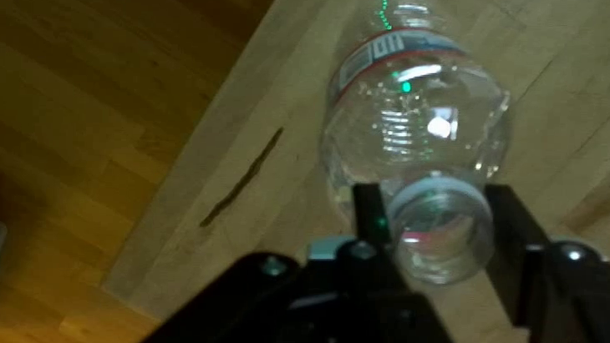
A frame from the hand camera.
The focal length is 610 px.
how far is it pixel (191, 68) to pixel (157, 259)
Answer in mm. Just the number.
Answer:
954
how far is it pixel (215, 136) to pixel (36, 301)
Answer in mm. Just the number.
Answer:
1425
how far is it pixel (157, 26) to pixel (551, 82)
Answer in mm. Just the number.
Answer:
1060
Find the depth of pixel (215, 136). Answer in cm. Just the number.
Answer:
35.2
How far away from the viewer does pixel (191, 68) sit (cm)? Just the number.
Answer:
129.1
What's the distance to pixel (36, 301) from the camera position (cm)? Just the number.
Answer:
158.1
